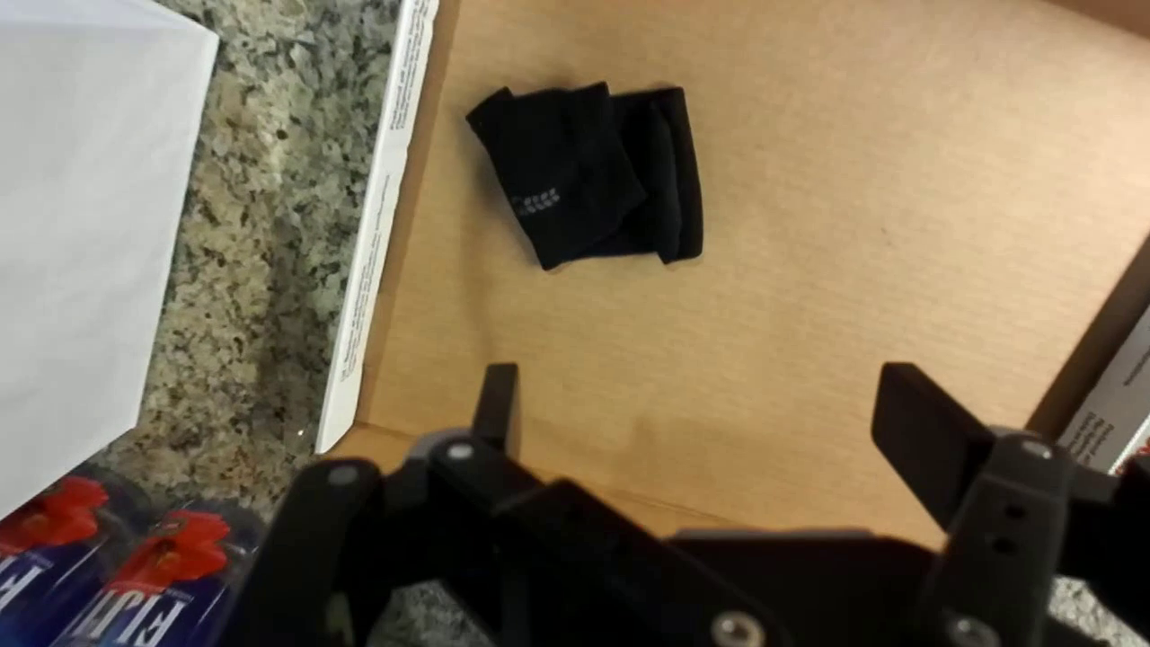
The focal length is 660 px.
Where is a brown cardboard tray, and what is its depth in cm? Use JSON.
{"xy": [809, 314], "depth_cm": 36.0}
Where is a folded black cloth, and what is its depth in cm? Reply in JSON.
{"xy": [576, 174], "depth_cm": 31.0}
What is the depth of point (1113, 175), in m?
0.33
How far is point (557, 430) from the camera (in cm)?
38.6
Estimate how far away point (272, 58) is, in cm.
31.5
